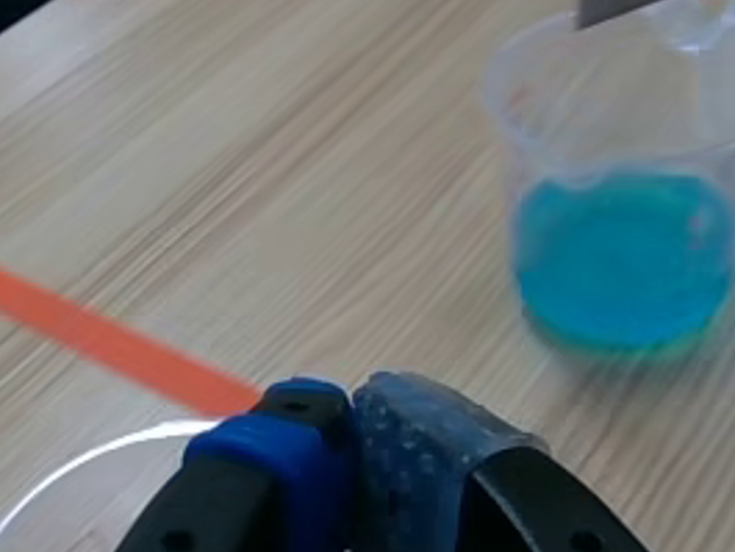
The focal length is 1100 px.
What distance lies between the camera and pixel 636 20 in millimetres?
384

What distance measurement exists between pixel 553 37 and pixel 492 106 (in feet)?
0.163

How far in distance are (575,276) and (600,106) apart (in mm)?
79

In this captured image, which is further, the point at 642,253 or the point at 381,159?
the point at 381,159

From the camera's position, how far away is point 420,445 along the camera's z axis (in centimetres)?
9.6

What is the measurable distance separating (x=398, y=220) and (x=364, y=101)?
93mm

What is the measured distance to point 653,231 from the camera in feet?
1.115

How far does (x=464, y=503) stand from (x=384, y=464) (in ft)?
0.047

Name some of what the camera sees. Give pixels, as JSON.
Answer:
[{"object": "blue beaker", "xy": [630, 198]}]

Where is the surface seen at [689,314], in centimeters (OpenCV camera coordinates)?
(10.6, 1.4, 37.2)

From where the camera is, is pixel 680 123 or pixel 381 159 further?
pixel 381 159

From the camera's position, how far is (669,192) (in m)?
0.329

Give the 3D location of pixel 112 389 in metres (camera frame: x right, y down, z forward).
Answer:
(-0.094, 0.042, 0.394)

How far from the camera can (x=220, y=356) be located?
0.401 meters

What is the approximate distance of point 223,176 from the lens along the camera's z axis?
1.599 feet

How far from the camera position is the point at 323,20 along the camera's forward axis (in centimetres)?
58.4

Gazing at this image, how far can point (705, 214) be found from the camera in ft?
1.114

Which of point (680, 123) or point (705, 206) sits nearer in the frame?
point (705, 206)
